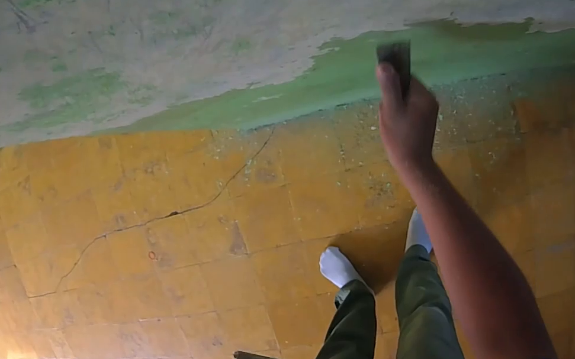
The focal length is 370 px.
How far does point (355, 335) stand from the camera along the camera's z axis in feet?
2.950

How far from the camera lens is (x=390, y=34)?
0.390m

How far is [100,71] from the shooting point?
26.5cm

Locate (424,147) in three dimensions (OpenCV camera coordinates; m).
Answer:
(0.154, -0.040, 0.391)

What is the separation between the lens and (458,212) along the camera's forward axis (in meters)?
0.345

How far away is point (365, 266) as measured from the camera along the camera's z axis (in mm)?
1156

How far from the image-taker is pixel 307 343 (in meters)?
1.267

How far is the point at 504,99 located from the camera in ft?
3.270

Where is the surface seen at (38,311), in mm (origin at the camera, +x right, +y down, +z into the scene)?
(-1362, 653, 1537)

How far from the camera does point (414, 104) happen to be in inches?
14.99

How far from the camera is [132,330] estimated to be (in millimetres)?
1409
